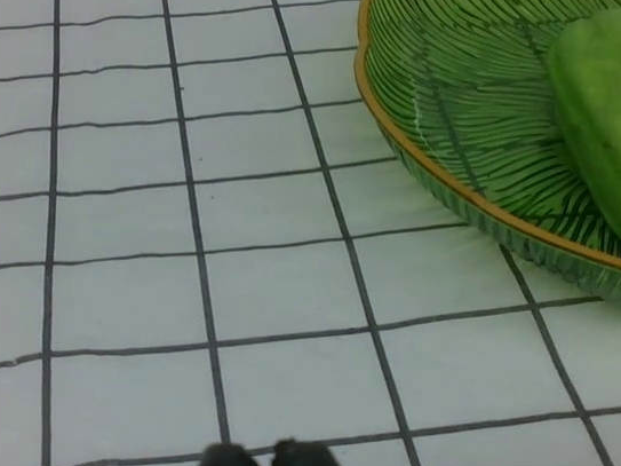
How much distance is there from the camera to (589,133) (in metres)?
0.323

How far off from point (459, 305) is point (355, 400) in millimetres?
50

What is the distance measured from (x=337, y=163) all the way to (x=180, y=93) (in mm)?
75

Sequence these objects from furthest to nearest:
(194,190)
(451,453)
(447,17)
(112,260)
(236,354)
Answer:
1. (447,17)
2. (194,190)
3. (112,260)
4. (236,354)
5. (451,453)

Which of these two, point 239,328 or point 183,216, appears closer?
point 239,328

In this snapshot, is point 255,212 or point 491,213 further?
point 255,212

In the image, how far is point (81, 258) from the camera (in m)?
0.326

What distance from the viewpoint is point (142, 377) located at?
0.944ft

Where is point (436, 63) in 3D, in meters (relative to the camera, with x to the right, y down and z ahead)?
(0.047, -0.064, 0.397)

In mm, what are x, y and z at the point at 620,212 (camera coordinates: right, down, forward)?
(90, -6, 307)

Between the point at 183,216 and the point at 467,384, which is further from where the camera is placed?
the point at 183,216

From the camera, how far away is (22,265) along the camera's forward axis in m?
0.323

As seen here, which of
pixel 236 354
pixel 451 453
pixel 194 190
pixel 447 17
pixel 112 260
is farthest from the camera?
pixel 447 17

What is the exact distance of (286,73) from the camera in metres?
0.408

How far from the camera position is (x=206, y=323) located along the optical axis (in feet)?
0.998

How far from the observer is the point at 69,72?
408 millimetres

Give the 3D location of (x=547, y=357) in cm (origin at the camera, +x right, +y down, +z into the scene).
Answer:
(6.7, 3.5, 29.6)

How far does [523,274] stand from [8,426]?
15.9 centimetres

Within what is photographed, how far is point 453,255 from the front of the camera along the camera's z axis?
327 millimetres

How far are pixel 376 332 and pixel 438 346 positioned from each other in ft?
0.059

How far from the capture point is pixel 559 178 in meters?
0.356

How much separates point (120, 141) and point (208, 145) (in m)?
0.033

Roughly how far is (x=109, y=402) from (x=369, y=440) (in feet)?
0.236
